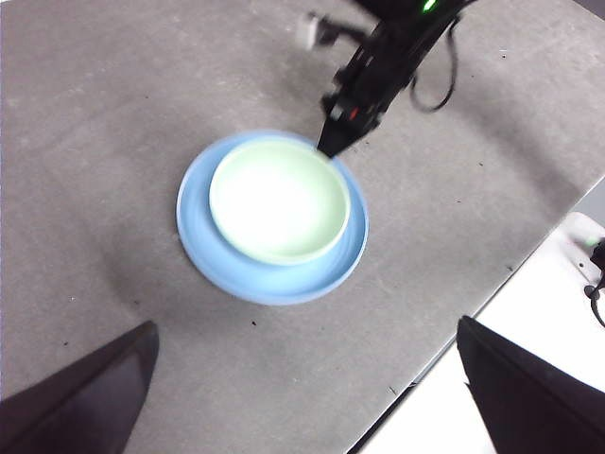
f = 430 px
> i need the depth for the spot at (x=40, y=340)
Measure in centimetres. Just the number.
41.9
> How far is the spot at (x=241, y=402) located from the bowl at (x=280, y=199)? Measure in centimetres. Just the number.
20.9
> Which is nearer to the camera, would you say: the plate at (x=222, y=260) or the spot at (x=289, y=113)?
plate at (x=222, y=260)
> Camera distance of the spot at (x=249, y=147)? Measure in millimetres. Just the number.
454
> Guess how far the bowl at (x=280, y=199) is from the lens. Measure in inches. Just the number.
18.3
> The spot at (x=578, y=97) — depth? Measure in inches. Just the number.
28.2
